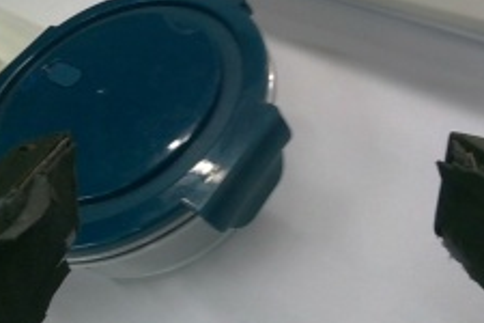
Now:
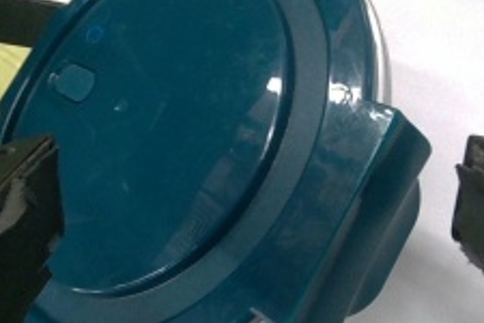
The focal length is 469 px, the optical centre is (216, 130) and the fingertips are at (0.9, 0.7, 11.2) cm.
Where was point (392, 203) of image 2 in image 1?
[266, 160]
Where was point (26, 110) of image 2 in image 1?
[17, 90]
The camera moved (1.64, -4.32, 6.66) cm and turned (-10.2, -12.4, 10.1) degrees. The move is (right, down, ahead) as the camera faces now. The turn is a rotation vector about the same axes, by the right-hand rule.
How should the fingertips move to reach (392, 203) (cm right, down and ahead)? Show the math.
Match in image 1: (266, 160)
Lens distortion: small
With the camera's turn undone = (266, 160) rotated by (10.2, 12.4, -10.1) degrees = (370, 57)
Parallax in y = 57 - 203 = -146 px
Pixels from centre = 57 - 130 = -73 px
Depth = (focal length * move down - pixels from centre * move ahead) / parallax = (469 * (-4.32) - (-73) * 6.66) / (-146) = (-2026.08 - (-486.18)) / (-146) = -1539.9 / (-146) = 10.5 cm
Right of the camera = (x - centre x) * depth / focal length = (392 - 216) * 10.5 / 469 = 3.9 cm
Down from the camera = (y - centre y) * depth / focal length = (203 - 130) * 10.5 / 469 = 1.6 cm
From the fingertips = (right, down, depth) - fingertips = (3.9, 1.6, 10.5) - (0.9, 0.7, 11.2) = (3.0, 0.9, -0.7) cm
Between the fingers? maybe
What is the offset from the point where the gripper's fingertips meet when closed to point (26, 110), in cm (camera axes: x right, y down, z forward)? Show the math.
Match in image 1: (17, 90)
Lens distortion: small
With the camera's turn undone = (17, 90) rotated by (10.2, 12.4, -10.1) degrees = (114, 35)
Parallax in x = 114 - 26 = 88 px
Pixels from centre = 114 - 216 = -102 px
Depth = (focal length * move right - pixels from centre * move ahead) / parallax = (469 * 1.64 - (-102) * 6.66) / 88 = (769.16 - (-679.32)) / 88 = 1448.48 / 88 = 16.5 cm
Right of the camera = (x - centre x) * depth / focal length = (26 - 216) * 16.5 / 469 = -6.7 cm
Down from the camera = (y - centre y) * depth / focal length = (110 - 130) * 16.5 / 469 = -0.7 cm
From the fingertips = (right, down, depth) - fingertips = (-6.7, -0.7, 16.5) - (0.9, 0.7, 11.2) = (-7.6, -1.4, 5.3) cm
Between the fingers? no
